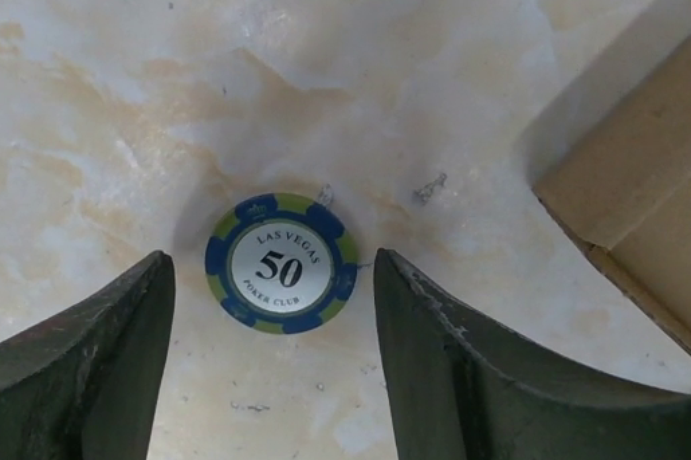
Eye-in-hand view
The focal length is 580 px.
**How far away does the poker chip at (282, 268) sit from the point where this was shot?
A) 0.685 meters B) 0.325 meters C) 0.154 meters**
C

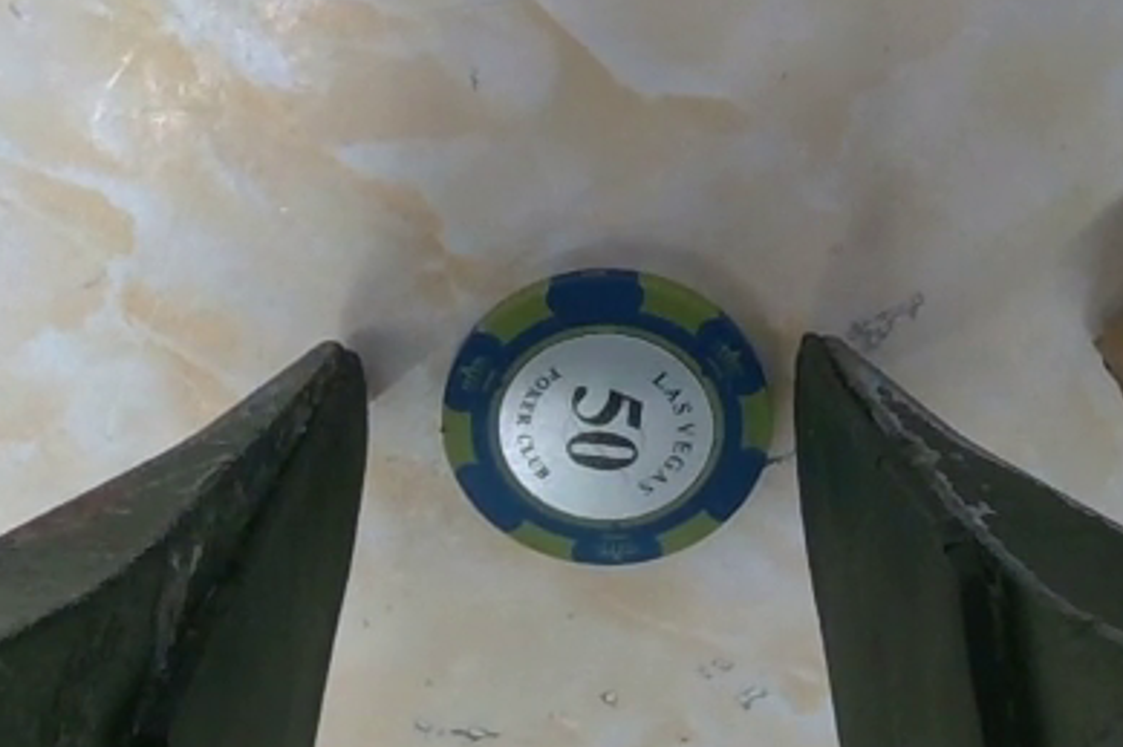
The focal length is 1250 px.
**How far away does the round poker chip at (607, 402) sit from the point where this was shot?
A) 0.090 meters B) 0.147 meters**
B

